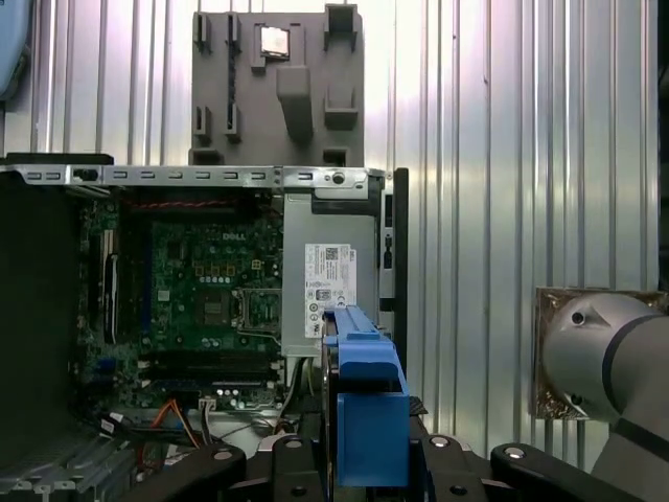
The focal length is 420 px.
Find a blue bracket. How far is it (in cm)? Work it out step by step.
Location: (372, 397)
Edges: (337, 400), (408, 393)
Span in pixels = sqrt((408 - 337)^2 + (400 - 393)^2) = 71 px
Actual span ≈ 2.1 cm
Depth = focal length * actual span / span in pixels = 420 * 2.1 / 71 = 12.4 cm
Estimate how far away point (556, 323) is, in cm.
48.9
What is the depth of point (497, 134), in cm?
51.6
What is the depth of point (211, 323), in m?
0.48
